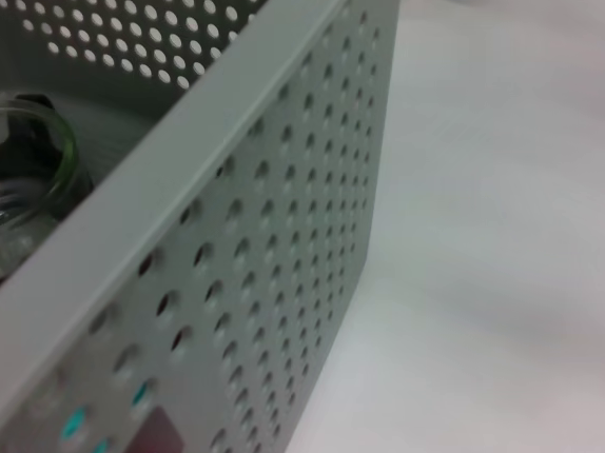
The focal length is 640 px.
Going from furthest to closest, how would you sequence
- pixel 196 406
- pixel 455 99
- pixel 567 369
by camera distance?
pixel 455 99
pixel 567 369
pixel 196 406

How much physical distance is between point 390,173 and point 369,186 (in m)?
0.09

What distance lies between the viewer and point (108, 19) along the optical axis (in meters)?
0.27

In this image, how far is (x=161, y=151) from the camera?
7.9 centimetres

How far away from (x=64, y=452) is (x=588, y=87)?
0.32 metres

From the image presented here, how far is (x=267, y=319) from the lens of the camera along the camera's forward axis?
0.463 ft

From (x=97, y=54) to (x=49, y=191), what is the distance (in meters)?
0.10

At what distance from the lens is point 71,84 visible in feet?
1.02

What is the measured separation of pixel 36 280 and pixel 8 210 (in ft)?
0.71

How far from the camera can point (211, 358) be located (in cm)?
11.8

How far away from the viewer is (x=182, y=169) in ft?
0.25

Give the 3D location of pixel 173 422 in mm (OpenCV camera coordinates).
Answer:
(-22, 34, 111)

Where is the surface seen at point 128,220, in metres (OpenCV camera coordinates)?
(-0.020, -0.001, 0.072)

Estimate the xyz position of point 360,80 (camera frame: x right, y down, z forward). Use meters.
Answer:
(0.014, -0.035, 0.156)

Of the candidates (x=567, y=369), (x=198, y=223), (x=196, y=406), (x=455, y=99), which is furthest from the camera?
(x=455, y=99)

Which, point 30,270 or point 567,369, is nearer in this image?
point 30,270

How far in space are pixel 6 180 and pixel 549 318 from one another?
0.22 m

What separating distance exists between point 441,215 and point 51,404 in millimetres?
220

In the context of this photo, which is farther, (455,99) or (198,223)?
(455,99)

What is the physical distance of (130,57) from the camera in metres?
0.28

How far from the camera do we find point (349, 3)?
0.428 feet

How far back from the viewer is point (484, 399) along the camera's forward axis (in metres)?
0.22

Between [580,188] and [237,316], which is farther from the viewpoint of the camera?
[580,188]
